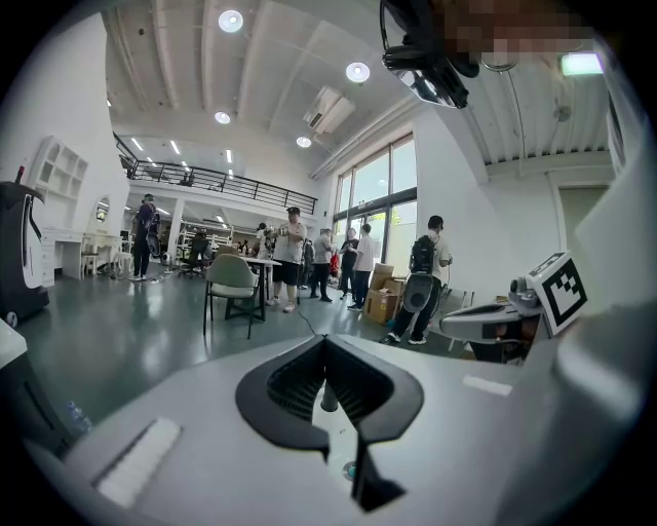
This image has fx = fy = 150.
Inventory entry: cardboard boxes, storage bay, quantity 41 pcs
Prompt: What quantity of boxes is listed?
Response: The listed quantity is 41 pcs.

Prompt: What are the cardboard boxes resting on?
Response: Floor

Prompt: I need to know which is nearer the camera, the point at (x=412, y=196) or the point at (x=250, y=201). Answer in JSON.
Response: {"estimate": "point at (x=412, y=196)"}

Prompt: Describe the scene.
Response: A wide fisheye view shows a bright, high-ceilinged indoor space with a shiny floor, tall windows and a railed upper level. Several people are standing around, some near a table and chair and others near the windows. A black gripper is visible in the foreground.

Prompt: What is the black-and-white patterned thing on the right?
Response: It is a square marker with a blocky black-and-white pattern.

